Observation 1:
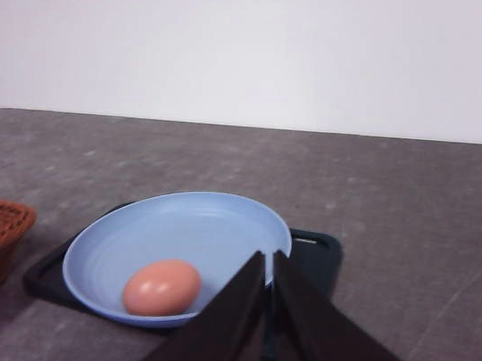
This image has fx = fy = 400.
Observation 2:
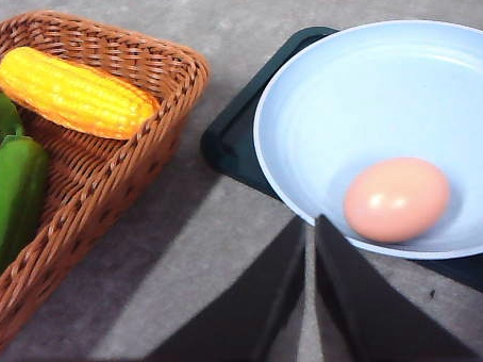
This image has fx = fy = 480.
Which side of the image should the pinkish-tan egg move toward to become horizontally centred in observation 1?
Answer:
right
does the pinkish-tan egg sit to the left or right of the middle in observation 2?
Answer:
right
